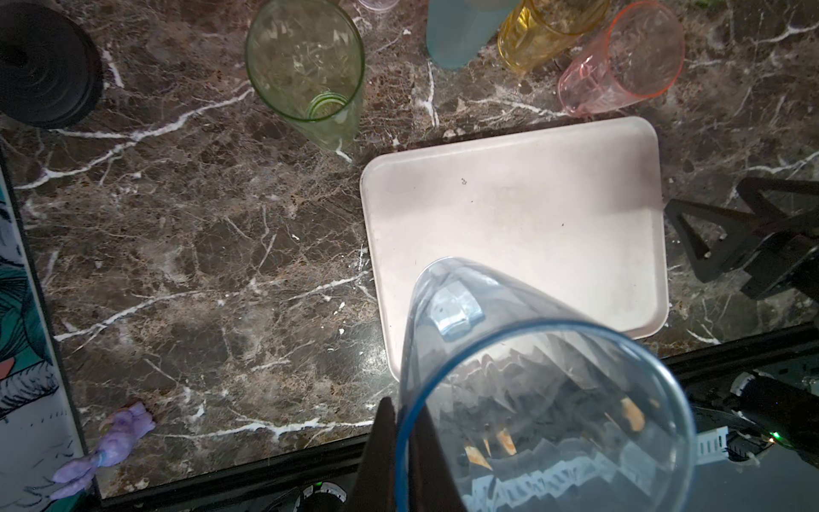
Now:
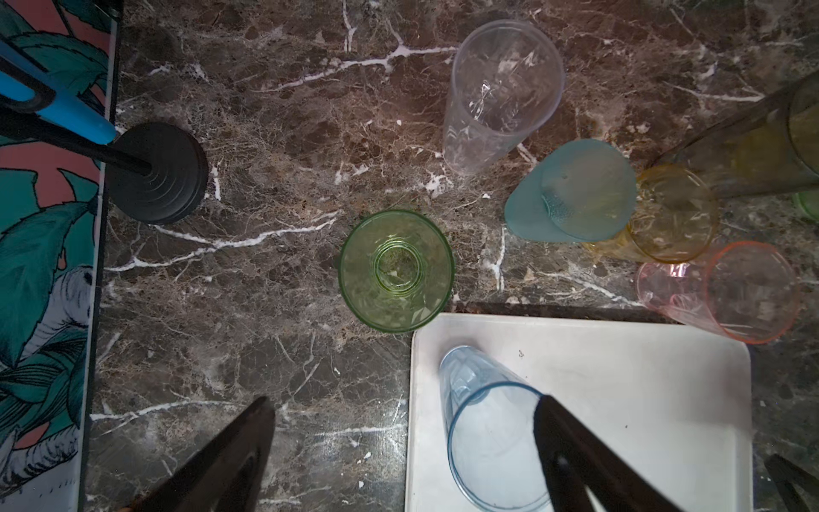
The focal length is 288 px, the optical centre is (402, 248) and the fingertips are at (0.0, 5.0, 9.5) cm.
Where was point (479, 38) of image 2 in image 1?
out of view
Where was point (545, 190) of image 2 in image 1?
out of view
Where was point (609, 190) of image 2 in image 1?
out of view
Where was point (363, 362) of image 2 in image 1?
[319, 223]
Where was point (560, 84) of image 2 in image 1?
out of view
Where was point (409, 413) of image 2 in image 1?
[372, 258]
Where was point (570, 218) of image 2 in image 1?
out of view
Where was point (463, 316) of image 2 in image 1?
[403, 155]
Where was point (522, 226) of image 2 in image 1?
[441, 43]
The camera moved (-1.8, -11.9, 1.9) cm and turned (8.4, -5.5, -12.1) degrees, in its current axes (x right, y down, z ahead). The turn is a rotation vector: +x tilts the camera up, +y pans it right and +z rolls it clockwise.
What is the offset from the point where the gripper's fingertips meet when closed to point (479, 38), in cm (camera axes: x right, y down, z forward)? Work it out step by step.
Same point in image 1: out of view, so can't triangulate
Depth ≈ 22.2 cm
Right of the camera ≈ 6.0 cm
Down from the camera ≈ -15.2 cm
From the fingertips = (right, down, depth) − fingertips = (6.0, -15.2, 22.2) − (0.0, 5.0, 9.5) = (6.0, -20.2, 12.7) cm
If I closed now, would that point be between the fingertips? no
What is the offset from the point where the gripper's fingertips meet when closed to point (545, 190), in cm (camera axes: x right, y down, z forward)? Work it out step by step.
Same point in image 1: out of view, so can't triangulate
Depth ≈ 23.2 cm
Right of the camera ≈ 11.6 cm
Down from the camera ≈ -4.4 cm
From the fingertips = (right, down, depth) − fingertips = (11.6, -4.4, 23.2) − (0.0, 5.0, 9.5) = (11.6, -9.4, 13.7) cm
If I closed now, would that point be between the fingertips? no
